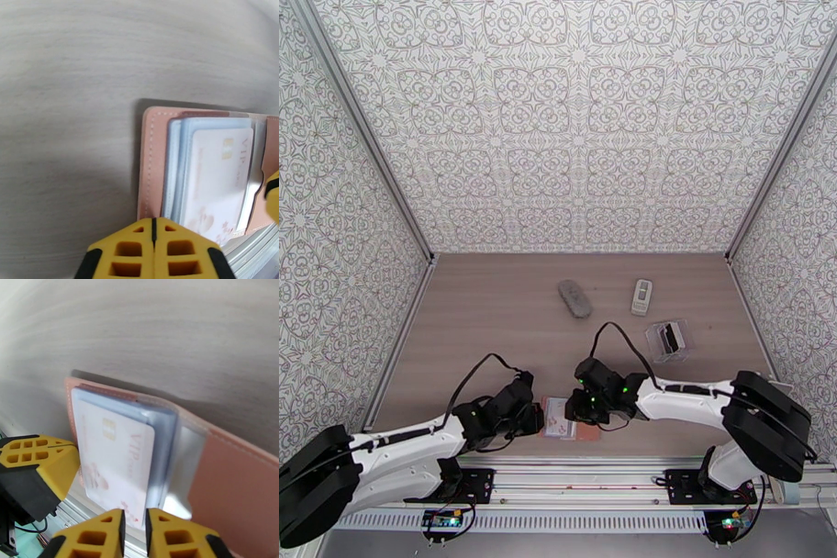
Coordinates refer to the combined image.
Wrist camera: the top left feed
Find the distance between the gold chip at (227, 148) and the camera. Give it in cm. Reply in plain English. Looking through the camera, the gold chip at (227, 148) is about 9.9 cm away.
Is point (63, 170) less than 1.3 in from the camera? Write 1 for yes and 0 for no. 0
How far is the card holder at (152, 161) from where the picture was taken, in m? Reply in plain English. The camera sees the card holder at (152, 161) at a depth of 0.087 m.
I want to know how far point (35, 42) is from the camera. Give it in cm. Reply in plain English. Looking through the camera, point (35, 42) is about 6.1 cm away.
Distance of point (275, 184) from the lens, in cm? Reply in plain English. From the viewpoint of this photo, point (275, 184) is 10.3 cm away.
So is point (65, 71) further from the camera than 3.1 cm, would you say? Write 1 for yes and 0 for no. 1
